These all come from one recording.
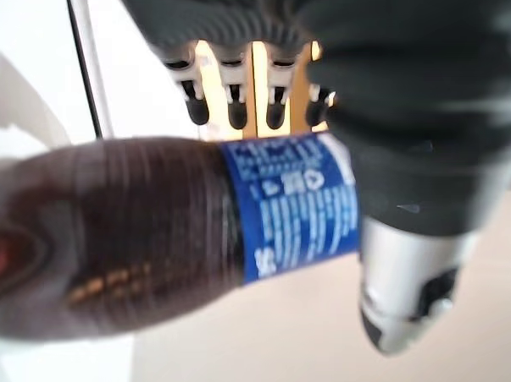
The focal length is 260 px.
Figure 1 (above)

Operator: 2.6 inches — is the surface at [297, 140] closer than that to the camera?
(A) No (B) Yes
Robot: A
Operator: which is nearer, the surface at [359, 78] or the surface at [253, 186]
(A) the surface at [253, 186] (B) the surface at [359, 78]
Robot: B
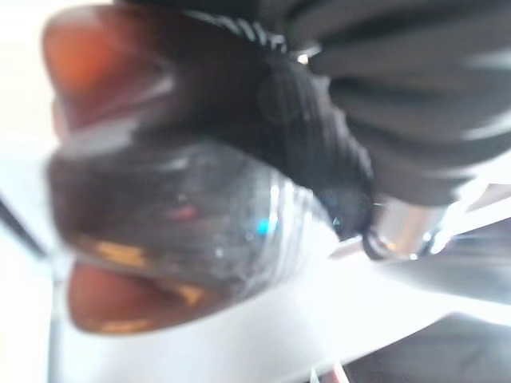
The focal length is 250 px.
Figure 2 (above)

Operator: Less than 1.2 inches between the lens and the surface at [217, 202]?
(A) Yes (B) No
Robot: B
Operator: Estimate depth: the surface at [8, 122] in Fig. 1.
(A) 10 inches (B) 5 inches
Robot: B
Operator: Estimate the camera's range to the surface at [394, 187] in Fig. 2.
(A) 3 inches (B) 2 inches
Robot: A
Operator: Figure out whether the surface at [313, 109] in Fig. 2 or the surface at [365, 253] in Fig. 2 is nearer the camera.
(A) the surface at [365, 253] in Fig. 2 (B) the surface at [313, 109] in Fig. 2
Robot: B
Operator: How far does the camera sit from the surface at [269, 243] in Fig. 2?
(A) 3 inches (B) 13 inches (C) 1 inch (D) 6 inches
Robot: A
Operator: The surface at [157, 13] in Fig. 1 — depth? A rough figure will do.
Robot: 3 inches
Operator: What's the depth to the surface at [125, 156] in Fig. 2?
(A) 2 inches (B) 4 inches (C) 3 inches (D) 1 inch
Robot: C
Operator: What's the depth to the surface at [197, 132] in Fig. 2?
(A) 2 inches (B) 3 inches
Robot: B
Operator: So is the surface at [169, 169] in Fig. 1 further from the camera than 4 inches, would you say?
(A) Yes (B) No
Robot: B
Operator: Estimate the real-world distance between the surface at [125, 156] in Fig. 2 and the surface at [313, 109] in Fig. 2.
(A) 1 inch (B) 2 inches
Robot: B
